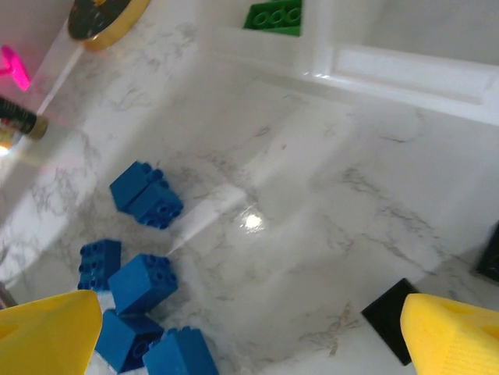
Laterally, the black lego at pixel (390, 316) lies away from the gripper tips by 7.5 centimetres right.
From the viewpoint of this photo, the black lego at pixel (390, 316) is 16.4 centimetres away.
